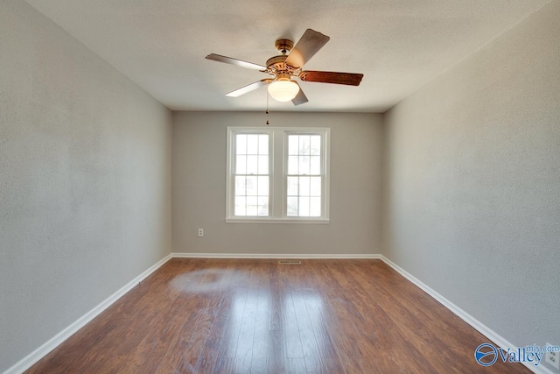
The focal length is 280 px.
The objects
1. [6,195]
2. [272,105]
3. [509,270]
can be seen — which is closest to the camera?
[6,195]

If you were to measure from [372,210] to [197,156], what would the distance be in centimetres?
310

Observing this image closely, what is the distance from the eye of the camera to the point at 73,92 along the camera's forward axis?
94.3 inches

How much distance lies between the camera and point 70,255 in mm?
2363

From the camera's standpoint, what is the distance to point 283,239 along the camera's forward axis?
4.77 meters

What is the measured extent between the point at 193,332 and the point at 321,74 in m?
2.37

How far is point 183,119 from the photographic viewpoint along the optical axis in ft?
15.5

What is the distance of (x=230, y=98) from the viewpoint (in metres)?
3.99

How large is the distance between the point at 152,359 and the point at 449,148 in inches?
129

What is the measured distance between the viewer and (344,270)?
13.5 feet

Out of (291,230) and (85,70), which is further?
(291,230)

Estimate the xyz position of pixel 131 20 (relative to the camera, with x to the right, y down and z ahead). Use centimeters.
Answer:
(-112, -126, 213)

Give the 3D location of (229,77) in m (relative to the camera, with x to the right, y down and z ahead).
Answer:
(-0.57, -1.23, 3.18)

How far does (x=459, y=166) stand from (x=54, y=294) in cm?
371

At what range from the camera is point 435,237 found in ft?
10.4

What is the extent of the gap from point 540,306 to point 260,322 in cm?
209

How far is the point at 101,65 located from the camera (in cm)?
277

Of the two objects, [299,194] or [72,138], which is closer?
[72,138]

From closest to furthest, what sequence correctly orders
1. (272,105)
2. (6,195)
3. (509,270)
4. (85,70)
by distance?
(6,195) < (509,270) < (85,70) < (272,105)

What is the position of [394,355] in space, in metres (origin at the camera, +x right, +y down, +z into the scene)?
(0.84, 1.24, 2.08)

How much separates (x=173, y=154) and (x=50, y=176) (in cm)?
262

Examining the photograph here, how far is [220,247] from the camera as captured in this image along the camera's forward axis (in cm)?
473

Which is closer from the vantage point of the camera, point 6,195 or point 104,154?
point 6,195
